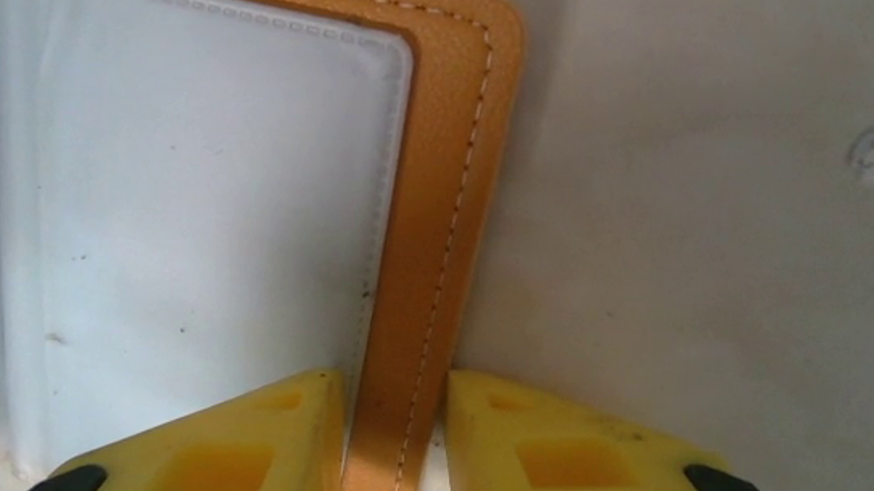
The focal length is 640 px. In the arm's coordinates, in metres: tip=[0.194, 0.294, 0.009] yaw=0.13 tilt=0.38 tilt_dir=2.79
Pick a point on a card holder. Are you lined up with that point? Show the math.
Card holder: pixel (441, 219)
Spot straight below the gripper: (397, 399)
Error right in the picture ≈ 0.007 m
Error up in the picture ≈ 0.031 m
Picture right, in the arm's axes = (cos(yaw), sin(yaw)) = (cos(0.13), sin(0.13)) = (0.992, 0.130)
Picture up, in the arm's axes = (-sin(yaw), cos(yaw)) = (-0.130, 0.992)
Move = error right * picture right + error up * picture up = 0.007 * (0.992, 0.130) + 0.031 * (-0.130, 0.992) = (0.003, 0.032) m
New position = tip + move = (0.194, 0.294) + (0.003, 0.032) = (0.197, 0.326) m
Distance to move = sqrt(0.003^2 + 0.032^2) = 0.032 m
Lined up (within 0.02 m)? 0.032 >= 0.02, so no
